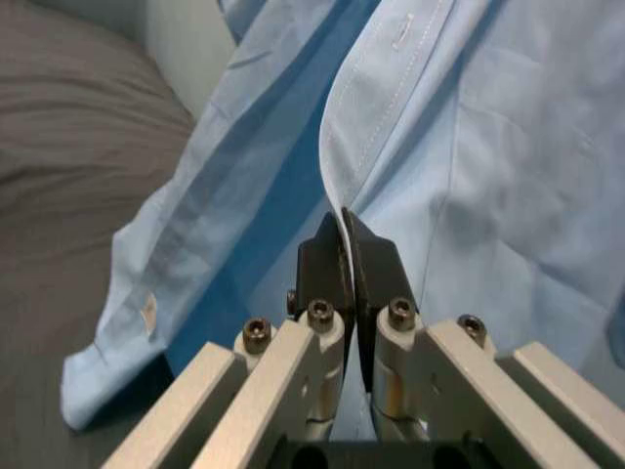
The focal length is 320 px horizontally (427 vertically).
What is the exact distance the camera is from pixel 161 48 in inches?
47.02
